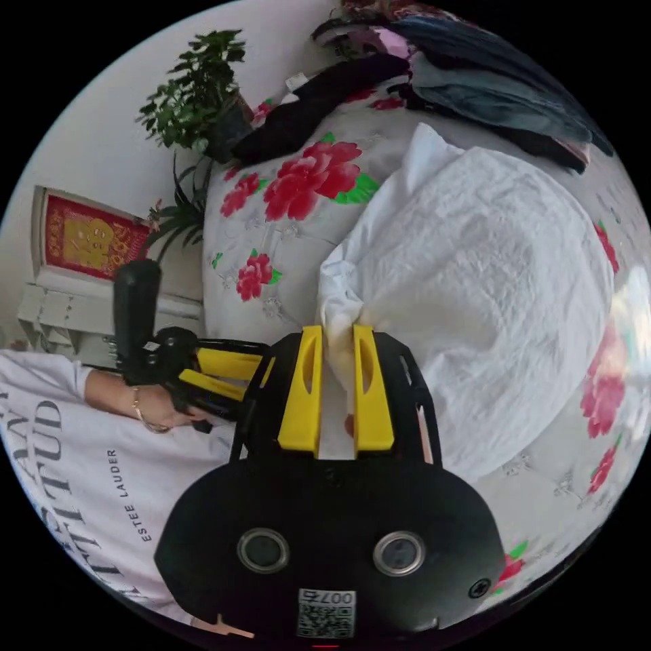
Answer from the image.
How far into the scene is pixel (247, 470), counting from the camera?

0.046 meters.

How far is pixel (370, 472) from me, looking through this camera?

0.045 meters.

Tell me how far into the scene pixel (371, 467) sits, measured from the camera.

0.047 meters.

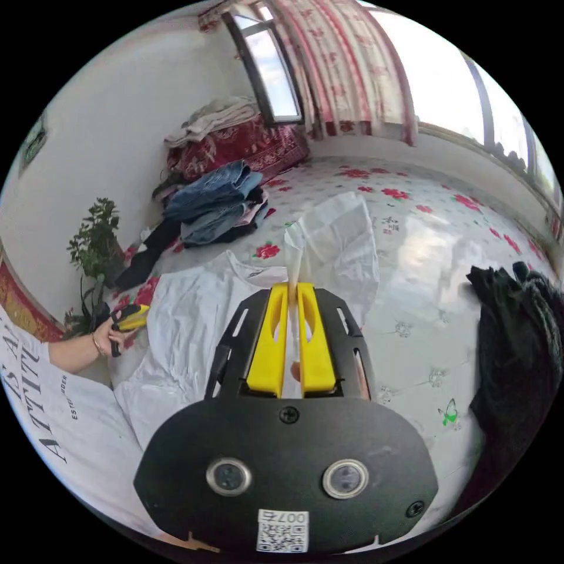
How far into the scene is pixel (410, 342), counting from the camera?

0.325 meters.

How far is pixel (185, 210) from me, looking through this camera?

0.654 meters.

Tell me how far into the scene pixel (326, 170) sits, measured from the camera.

1.275 meters.

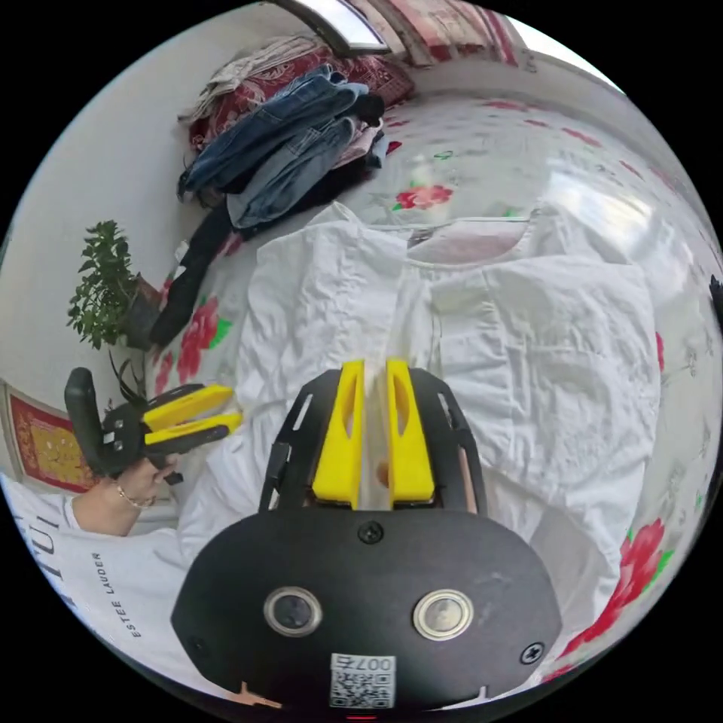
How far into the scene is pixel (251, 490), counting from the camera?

0.243 meters.

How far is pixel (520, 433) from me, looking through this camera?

0.137 meters.

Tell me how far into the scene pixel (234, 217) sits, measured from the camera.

0.446 meters.

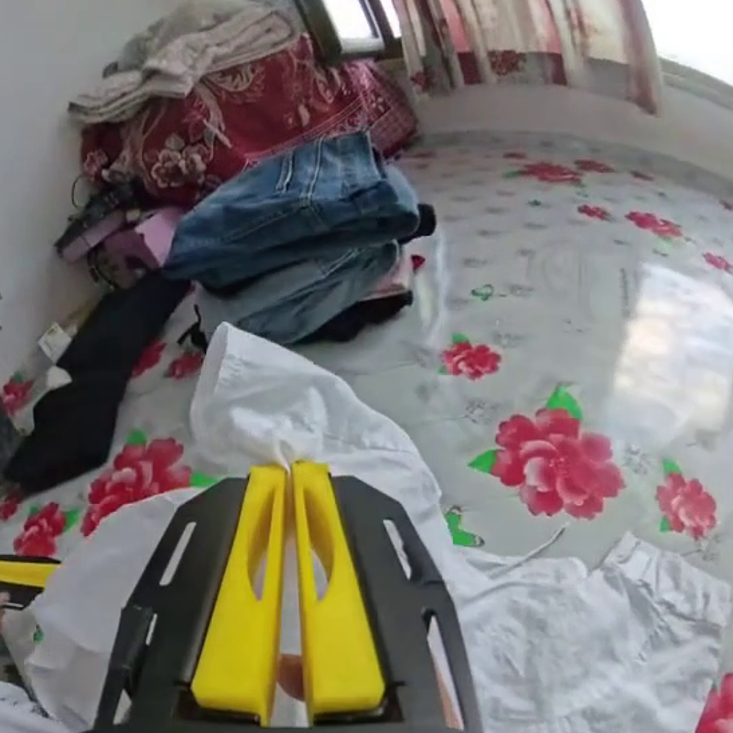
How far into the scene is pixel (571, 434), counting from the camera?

0.531 meters.

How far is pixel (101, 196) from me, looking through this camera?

1.093 meters.

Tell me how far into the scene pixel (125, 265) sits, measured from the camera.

1.156 meters.

